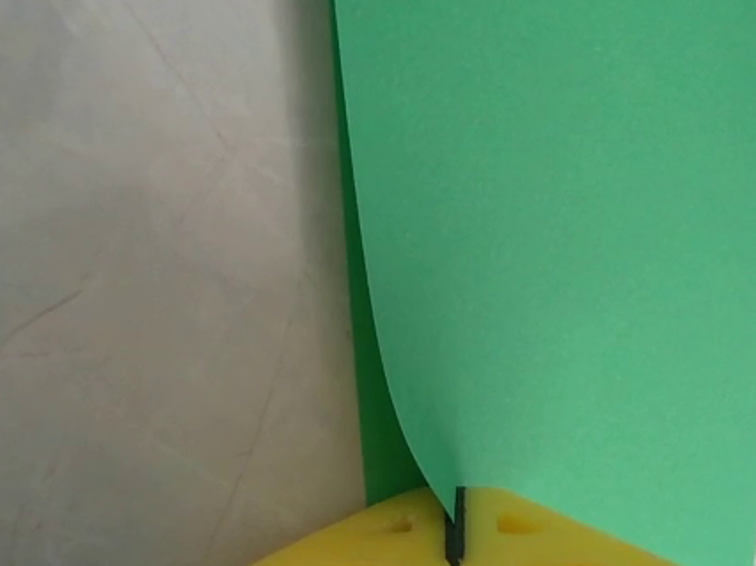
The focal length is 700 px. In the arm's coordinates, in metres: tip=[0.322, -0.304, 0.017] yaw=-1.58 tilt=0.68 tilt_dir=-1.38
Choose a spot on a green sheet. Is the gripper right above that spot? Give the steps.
Green sheet: pixel (584, 20)
Spot straight below the gripper: (445, 518)
Offset right in the picture: about 0.020 m
Offset up in the picture: about 0.064 m
Picture right, in the arm's axes = (cos(yaw), sin(yaw)) = (cos(-1.58), sin(-1.58)) = (-0.009, -1.000)
Picture up, in the arm's axes = (-sin(yaw), cos(yaw)) = (1.000, -0.009)
Move = offset right * picture right + offset up * picture up = 0.020 * (-0.009, -1.000) + 0.064 * (1.000, -0.009) = (0.064, -0.021) m
New position = tip + move = (0.322, -0.304) + (0.064, -0.021) = (0.386, -0.325) m
Distance to move = sqrt(0.064^2 + (-0.021)^2) = 0.067 m
Lined up (within 0.02 m)? 0.067 >= 0.02, so no
